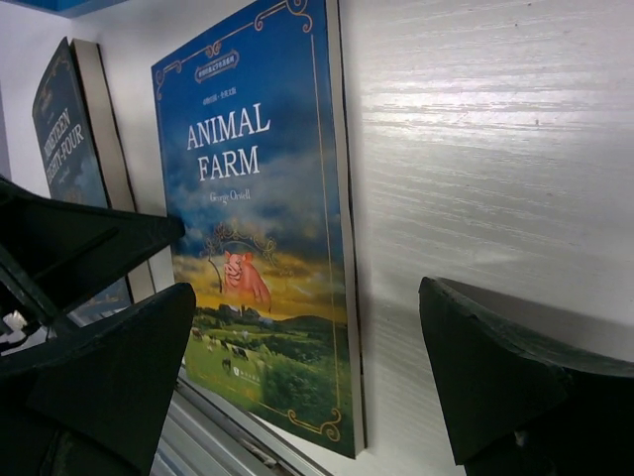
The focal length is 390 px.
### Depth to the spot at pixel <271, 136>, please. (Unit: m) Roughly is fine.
0.18 meters

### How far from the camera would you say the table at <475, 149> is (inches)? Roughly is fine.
5 inches

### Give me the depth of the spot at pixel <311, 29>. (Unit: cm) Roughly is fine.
16 centimeters

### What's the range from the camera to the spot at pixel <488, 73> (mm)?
125 millimeters

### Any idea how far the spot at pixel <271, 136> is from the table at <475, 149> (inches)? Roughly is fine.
4 inches

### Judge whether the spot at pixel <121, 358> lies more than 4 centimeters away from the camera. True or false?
true

